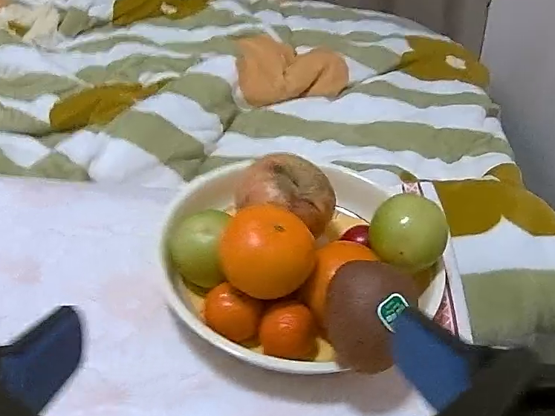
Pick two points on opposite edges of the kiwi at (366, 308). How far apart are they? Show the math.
Physical span ≈ 6.1 cm
Edges: (344, 366), (384, 263)
Span in pixels = √((384 - 344)² + (366 - 263)²) = 110 px
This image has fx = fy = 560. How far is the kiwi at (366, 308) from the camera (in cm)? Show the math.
Depth = focal length × physical span / span in pixels = 560 × 6.1 / 110 = 31.1 cm
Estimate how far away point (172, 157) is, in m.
0.78
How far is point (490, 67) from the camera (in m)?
1.29
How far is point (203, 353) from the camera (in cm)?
34.0
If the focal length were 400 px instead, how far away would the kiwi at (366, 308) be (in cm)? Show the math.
Depth = focal length × physical span / span in pixels = 400 × 6.1 / 110 = 22.2 cm
